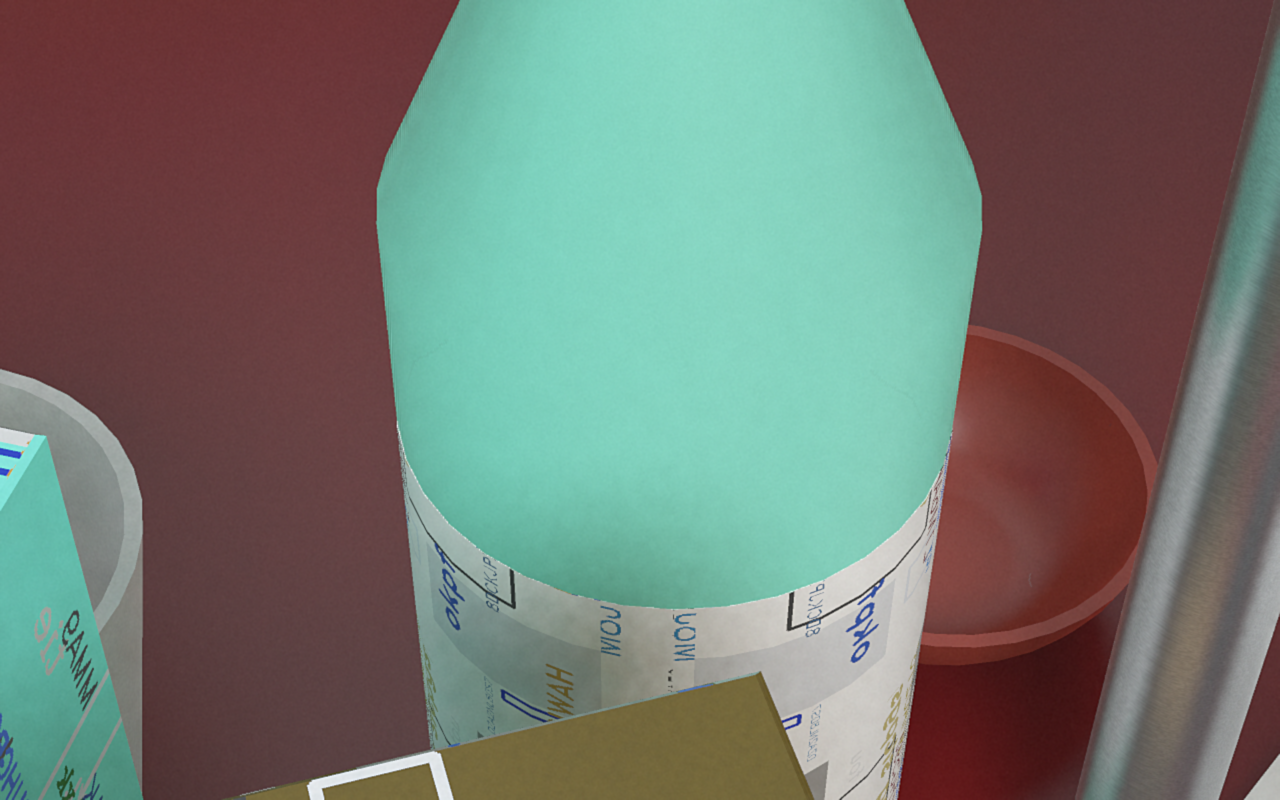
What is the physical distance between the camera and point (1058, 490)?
19.21 inches

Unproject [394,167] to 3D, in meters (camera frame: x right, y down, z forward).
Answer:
(-0.030, -0.029, 0.280)

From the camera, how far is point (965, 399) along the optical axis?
499mm

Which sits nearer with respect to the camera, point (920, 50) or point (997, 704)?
point (920, 50)

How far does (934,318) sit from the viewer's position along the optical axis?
10.65 inches

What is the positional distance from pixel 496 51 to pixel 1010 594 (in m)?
0.252

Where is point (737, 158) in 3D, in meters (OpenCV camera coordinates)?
(0.011, -0.026, 0.249)

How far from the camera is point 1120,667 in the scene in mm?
333

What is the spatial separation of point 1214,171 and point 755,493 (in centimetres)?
33.9

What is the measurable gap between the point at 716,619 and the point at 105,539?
0.518 feet

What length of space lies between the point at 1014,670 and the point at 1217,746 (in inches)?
5.21

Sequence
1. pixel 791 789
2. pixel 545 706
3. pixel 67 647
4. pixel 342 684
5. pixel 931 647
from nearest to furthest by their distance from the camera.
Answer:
pixel 791 789 < pixel 67 647 < pixel 545 706 < pixel 931 647 < pixel 342 684

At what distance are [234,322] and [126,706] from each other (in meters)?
0.160

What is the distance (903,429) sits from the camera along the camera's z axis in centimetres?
28.0

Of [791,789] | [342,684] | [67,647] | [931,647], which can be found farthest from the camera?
[342,684]

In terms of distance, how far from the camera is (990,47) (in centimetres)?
61.2

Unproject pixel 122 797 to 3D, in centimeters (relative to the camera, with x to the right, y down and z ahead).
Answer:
(-6.5, 5.0, 28.4)

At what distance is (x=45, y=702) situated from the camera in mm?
256

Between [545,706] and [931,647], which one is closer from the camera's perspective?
[545,706]

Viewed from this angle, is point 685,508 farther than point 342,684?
No

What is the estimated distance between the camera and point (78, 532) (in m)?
0.415

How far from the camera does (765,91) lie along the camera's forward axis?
0.247 m
